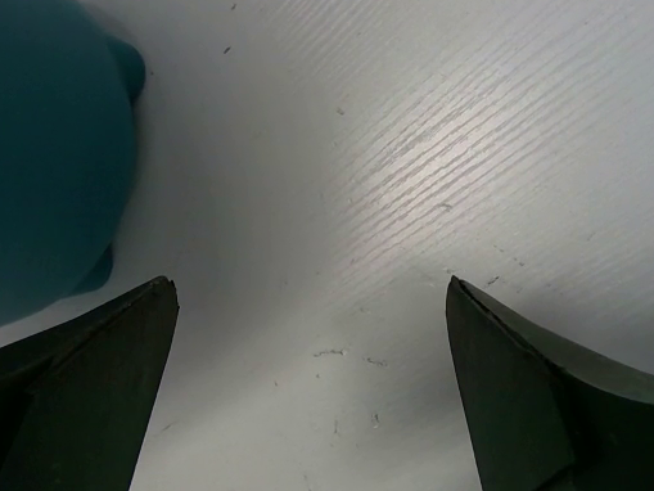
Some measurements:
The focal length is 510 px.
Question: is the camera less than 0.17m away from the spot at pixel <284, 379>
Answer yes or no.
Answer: No

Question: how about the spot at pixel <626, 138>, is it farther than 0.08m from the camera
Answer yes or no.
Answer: Yes

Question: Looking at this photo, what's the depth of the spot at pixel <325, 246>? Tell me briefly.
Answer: 0.239m, roughly.

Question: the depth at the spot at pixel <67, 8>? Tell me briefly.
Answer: Roughly 0.237m from the viewpoint.

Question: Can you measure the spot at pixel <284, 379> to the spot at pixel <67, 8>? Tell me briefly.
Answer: Approximately 0.208m.

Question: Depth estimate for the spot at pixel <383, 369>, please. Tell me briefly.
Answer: 0.230m, roughly.

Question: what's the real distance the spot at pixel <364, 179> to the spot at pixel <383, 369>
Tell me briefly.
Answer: I get 0.087m.

